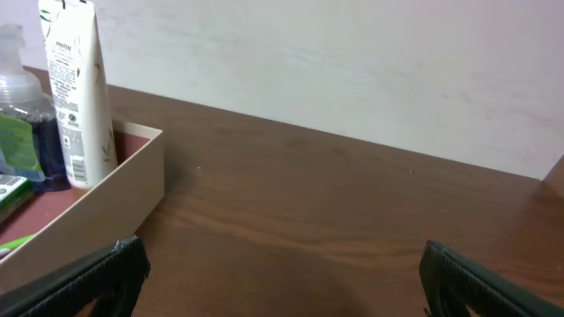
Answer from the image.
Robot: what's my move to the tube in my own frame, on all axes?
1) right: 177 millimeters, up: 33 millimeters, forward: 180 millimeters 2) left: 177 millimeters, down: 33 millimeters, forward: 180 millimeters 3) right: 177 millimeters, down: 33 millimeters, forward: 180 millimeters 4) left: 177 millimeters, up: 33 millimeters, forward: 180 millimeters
4) left: 177 millimeters, up: 33 millimeters, forward: 180 millimeters
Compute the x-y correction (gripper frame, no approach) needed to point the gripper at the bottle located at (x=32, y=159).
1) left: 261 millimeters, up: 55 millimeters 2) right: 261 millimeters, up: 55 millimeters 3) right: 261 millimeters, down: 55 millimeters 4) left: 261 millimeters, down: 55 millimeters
4) left: 261 millimeters, down: 55 millimeters
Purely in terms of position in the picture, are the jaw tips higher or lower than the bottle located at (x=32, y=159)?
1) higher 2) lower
2) lower
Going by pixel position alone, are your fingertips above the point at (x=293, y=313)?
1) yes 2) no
1) yes
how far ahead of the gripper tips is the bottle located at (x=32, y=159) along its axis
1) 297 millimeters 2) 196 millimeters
2) 196 millimeters
